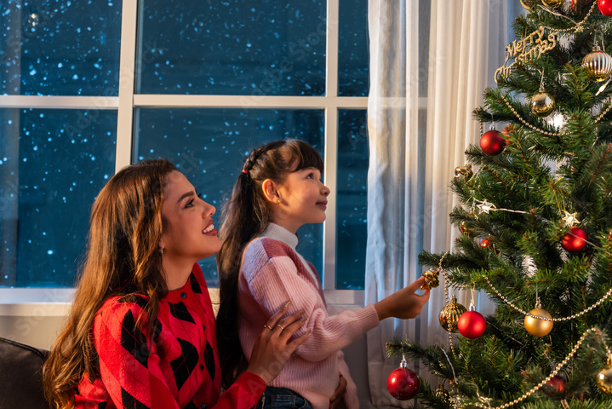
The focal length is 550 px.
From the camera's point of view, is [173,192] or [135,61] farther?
[135,61]

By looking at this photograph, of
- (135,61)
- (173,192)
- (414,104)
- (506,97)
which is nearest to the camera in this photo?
(506,97)

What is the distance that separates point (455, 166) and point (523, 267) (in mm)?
630

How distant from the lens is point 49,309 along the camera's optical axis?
200 cm

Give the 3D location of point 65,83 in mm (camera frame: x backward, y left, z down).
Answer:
(-2280, 950, -477)

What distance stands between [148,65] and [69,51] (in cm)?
32

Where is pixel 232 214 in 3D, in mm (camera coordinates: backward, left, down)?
(-1728, 225, 32)

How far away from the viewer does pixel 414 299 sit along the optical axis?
60.6 inches

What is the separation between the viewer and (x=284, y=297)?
4.71 ft

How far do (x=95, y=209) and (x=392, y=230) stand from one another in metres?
0.92

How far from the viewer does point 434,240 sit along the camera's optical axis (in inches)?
70.2

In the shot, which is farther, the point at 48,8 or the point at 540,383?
the point at 48,8

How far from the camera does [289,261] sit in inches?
59.4

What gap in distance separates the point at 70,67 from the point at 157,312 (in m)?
1.39

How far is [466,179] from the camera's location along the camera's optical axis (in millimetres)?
1362

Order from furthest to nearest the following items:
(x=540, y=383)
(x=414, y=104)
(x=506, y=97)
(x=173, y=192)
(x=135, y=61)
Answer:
(x=135, y=61)
(x=414, y=104)
(x=173, y=192)
(x=506, y=97)
(x=540, y=383)

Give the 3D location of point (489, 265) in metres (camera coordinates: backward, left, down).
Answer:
(-1.22, -0.41, 0.14)

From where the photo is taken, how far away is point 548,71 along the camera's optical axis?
3.94 feet

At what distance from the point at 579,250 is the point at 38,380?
1421mm

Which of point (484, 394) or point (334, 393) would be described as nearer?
point (484, 394)

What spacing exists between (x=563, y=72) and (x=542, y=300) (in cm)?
50

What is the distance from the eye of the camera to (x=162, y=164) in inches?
59.7

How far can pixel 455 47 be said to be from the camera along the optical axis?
1860 millimetres
